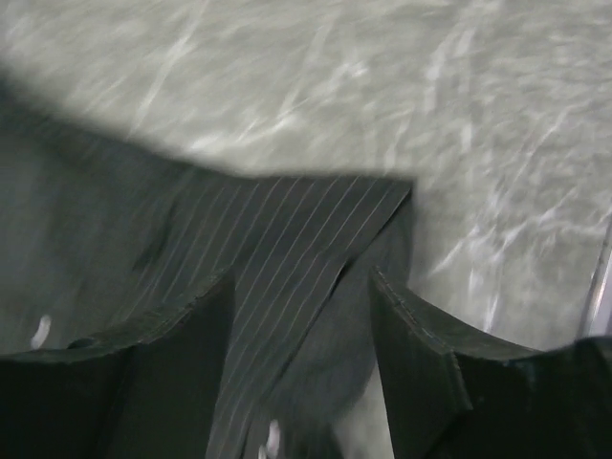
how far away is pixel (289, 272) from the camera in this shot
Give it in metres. 0.282 metres.
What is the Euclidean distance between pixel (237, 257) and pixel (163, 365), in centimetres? 21.2 centimetres.
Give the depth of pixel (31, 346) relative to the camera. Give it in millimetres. 336 millimetres.
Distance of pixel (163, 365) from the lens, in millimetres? 80 millimetres.
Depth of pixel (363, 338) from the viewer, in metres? 0.244 metres.
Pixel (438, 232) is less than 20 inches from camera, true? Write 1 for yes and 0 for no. 1
